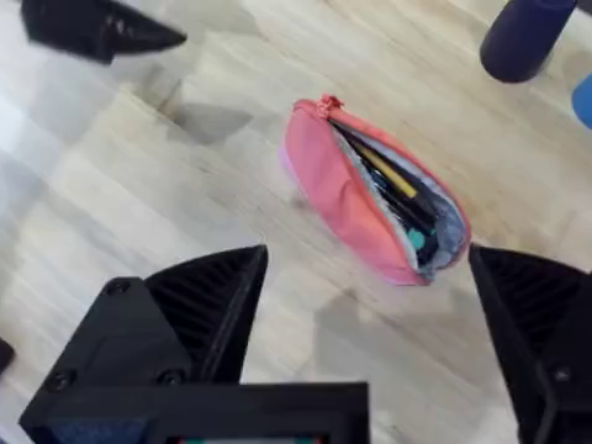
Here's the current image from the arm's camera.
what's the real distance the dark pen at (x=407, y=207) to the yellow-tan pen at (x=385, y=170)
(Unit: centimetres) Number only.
4.5

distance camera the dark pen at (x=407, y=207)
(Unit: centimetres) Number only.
47.1

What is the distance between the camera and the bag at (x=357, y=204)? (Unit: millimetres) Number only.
435

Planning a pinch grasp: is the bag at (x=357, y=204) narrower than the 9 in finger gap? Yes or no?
Yes

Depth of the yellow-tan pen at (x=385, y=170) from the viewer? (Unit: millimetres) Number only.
462

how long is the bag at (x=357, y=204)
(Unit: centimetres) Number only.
22.3

